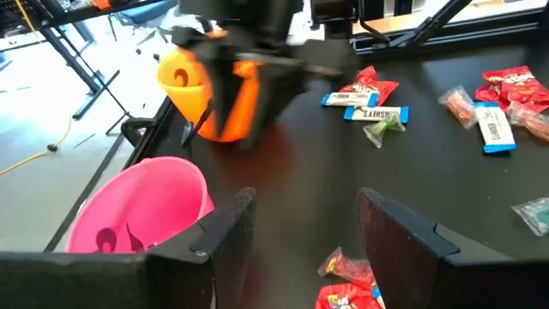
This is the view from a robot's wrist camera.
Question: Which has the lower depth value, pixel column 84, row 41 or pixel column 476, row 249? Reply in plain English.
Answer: Of the two, pixel column 84, row 41 and pixel column 476, row 249, the one nearest the camera is pixel column 476, row 249.

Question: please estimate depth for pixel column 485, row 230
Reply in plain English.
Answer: Pixel column 485, row 230 appears at a camera distance of 30 cm.

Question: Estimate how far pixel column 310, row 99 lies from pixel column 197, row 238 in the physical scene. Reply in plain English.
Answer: The distance from pixel column 197, row 238 to pixel column 310, row 99 is 47 cm.

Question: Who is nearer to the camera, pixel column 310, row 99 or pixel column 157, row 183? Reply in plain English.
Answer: In the depth comparison of pixel column 310, row 99 and pixel column 157, row 183, the closer one is pixel column 157, row 183.

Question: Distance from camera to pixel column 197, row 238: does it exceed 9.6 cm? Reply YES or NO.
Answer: NO

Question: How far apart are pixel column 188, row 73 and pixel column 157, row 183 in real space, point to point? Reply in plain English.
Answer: The straight-line distance between pixel column 188, row 73 and pixel column 157, row 183 is 24 cm.

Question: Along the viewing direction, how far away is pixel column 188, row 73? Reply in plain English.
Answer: Pixel column 188, row 73 appears at a camera distance of 49 cm.

